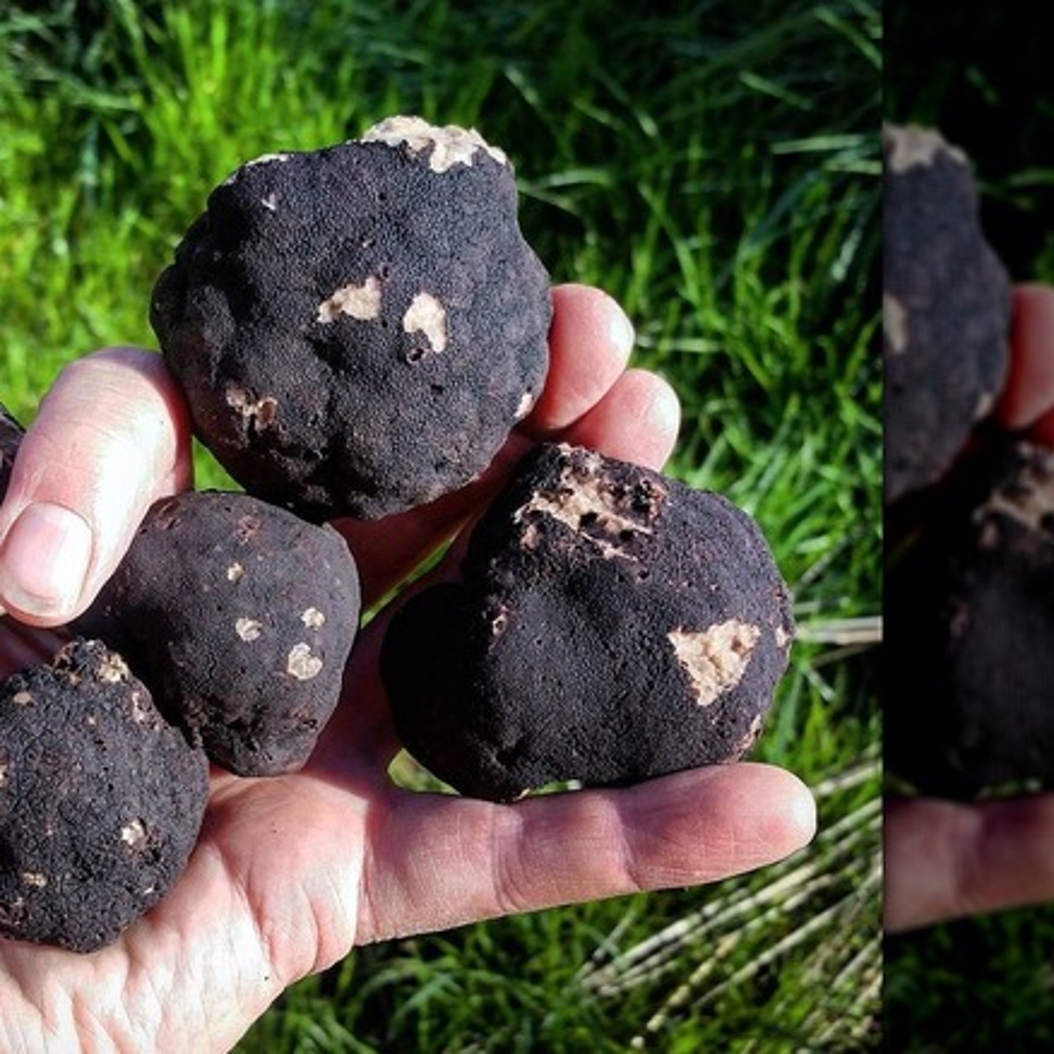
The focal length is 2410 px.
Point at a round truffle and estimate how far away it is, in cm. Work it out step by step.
Position in the image: (593, 634)
Edges: (395, 711), (776, 566)
Apparent size = sqrt((776 - 395)^2 + (711 - 566)^2) = 408 px
Actual size ≈ 5.6 cm
Depth = focal length * actual size / apparent size = 2410 * 5.6 / 408 = 33.1 cm
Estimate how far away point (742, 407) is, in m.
0.43
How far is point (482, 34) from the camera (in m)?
0.44
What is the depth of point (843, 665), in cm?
41.6
